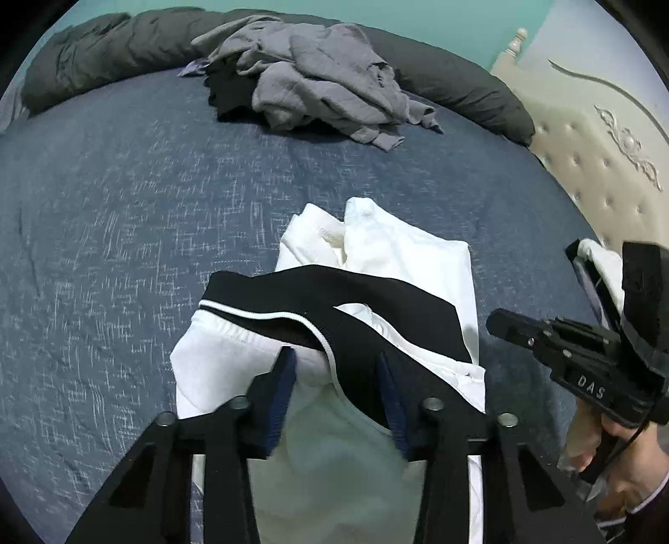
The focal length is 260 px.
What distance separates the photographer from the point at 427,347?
0.584 feet

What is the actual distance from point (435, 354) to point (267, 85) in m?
0.319

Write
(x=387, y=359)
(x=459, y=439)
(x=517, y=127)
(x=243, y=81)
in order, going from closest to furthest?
(x=459, y=439), (x=387, y=359), (x=243, y=81), (x=517, y=127)

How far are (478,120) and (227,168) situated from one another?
77.1 cm

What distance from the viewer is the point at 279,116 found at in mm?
252

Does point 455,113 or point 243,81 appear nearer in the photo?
point 243,81

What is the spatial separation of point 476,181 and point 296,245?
0.424 meters

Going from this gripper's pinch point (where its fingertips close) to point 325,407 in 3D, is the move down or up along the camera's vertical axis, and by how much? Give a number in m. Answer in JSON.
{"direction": "down", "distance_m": 0.031}

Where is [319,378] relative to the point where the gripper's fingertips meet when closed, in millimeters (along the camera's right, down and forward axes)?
(-8, 15, 3)

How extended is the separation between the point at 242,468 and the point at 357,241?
16.5 centimetres

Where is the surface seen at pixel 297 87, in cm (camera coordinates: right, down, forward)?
(-4.3, -22.5, 22.6)

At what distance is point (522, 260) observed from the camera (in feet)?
1.091

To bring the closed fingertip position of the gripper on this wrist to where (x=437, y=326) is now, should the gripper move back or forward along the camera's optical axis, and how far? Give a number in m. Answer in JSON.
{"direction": "forward", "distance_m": 0.061}

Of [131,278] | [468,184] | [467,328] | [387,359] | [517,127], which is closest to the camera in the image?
[387,359]

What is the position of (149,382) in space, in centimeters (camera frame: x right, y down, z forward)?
(-11.5, 6.0, 12.0)

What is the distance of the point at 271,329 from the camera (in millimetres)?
135

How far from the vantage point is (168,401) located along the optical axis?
4.71 inches

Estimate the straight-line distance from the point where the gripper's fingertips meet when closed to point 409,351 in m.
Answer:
0.063

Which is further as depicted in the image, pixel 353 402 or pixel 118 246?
pixel 118 246

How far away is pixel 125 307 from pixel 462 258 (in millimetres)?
292

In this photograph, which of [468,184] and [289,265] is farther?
[468,184]

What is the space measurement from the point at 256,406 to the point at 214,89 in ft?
1.424

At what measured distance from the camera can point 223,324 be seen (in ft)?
0.430

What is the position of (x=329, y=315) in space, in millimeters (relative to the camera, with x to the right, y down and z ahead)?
(-3, 15, 128)

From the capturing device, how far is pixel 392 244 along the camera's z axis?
0.208 meters

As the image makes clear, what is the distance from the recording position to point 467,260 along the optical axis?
0.236 meters

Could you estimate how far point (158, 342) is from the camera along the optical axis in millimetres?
134
